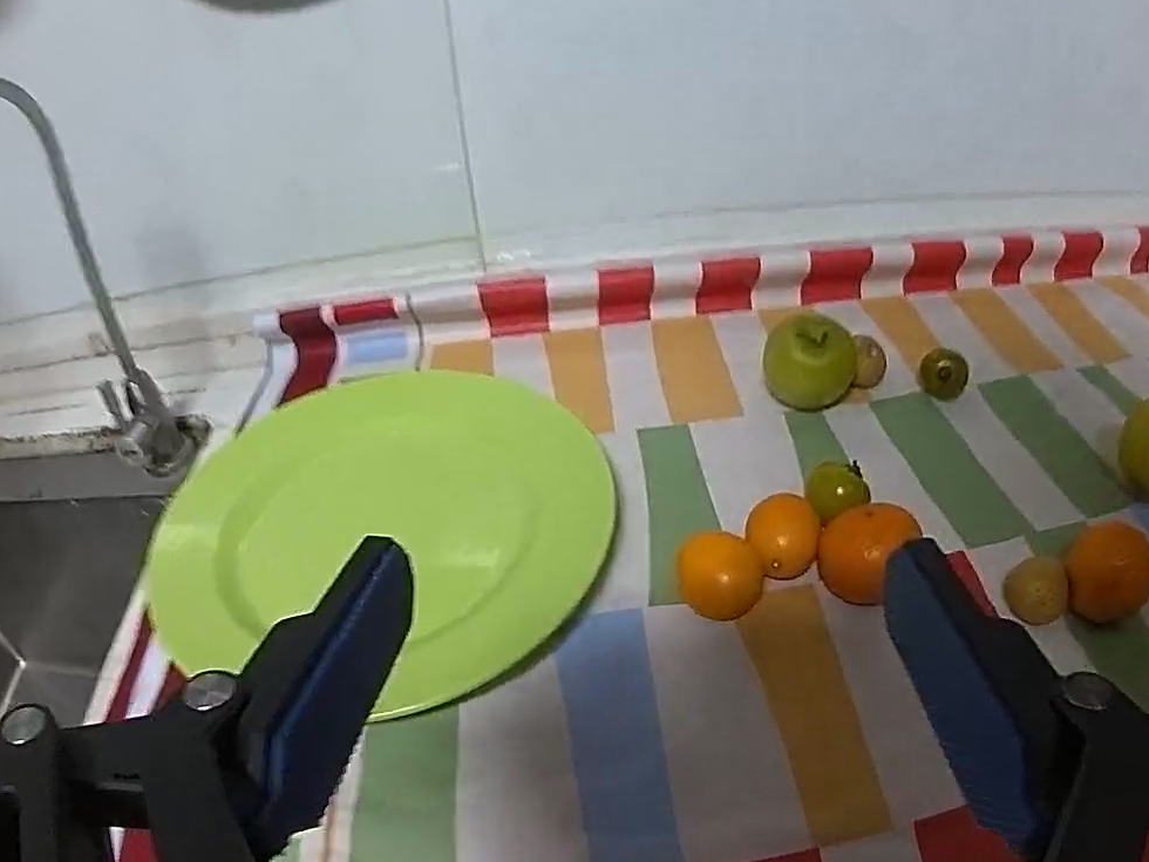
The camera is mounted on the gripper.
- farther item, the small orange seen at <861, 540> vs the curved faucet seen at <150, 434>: The curved faucet.
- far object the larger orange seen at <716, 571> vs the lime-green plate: The lime-green plate.
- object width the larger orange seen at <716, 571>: 0.033m.
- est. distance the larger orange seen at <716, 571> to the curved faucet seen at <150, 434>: 0.340m.
